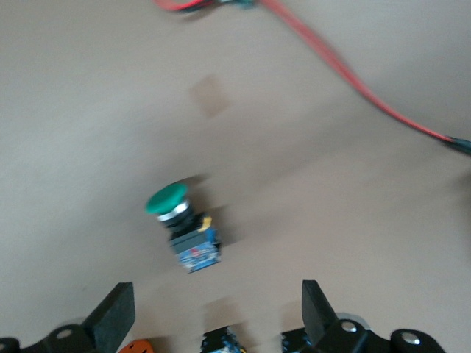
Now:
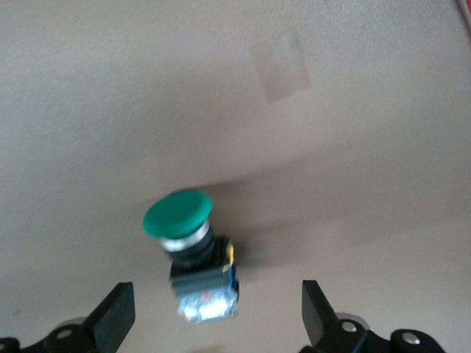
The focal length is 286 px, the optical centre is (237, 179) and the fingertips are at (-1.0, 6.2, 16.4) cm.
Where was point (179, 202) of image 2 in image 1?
[165, 191]
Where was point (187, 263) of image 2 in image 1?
[177, 229]
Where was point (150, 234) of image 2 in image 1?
[150, 213]
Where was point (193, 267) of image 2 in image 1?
[182, 231]
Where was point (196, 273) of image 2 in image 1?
[185, 235]
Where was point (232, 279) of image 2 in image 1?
[212, 238]
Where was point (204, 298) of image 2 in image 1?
[194, 253]
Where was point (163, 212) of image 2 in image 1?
[155, 198]
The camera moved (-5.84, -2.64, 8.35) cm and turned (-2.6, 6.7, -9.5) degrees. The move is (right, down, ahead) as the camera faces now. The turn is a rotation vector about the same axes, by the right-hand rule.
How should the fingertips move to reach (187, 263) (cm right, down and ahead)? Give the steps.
Same point in image 1: (177, 229)
Lens distortion: small
With the camera's turn undone = (177, 229) rotated by (2.6, -6.7, 9.5) degrees = (135, 204)
Parallax in y = 204 − 263 = -59 px
Pixels from centre = 204 − 179 = 25 px
Depth = (focal length × move down − pixels from centre × move ahead) ÷ parallax = (286 × (-2.64) − 25 × 8.35) ÷ (-59) = (-755.04 − 208.75) ÷ (-59) = -963.79 ÷ (-59) = 16.3 cm
Right of the camera = (x − centre x) × depth ÷ focal length = (187 − 237) × 16.3 ÷ 286 = -2.8 cm
Down from the camera = (y − centre y) × depth ÷ focal length = (263 − 179) × 16.3 ÷ 286 = 4.8 cm
From the fingertips = (right, down, depth) − fingertips = (-2.8, 4.8, 16.3) − (-1.0, 6.2, 16.4) = (-1.8, -1.4, -0.1) cm
Between the fingers? maybe
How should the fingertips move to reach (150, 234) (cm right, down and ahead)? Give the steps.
Same point in image 1: (150, 213)
Lens distortion: small
With the camera's turn undone = (150, 213) rotated by (2.6, -6.7, 9.5) degrees = (109, 183)
Parallax in y = 183 − 234 = -51 px
Pixels from centre = 183 − 179 = 4 px
Depth = (focal length × move down − pixels from centre × move ahead) ÷ parallax = (286 × (-2.64) − 4 × 8.35) ÷ (-51) = (-755.04 − 33.4) ÷ (-51) = -788.44 ÷ (-51) = 15.5 cm
Right of the camera = (x − centre x) × depth ÷ focal length = (150 − 237) × 15.5 ÷ 286 = -4.7 cm
Down from the camera = (y − centre y) × depth ÷ focal length = (234 − 179) × 15.5 ÷ 286 = 3.0 cm
From the fingertips = (right, down, depth) − fingertips = (-4.7, 3.0, 15.5) − (-1.0, 6.2, 16.4) = (-3.7, -3.2, -0.9) cm
Between the fingers? no
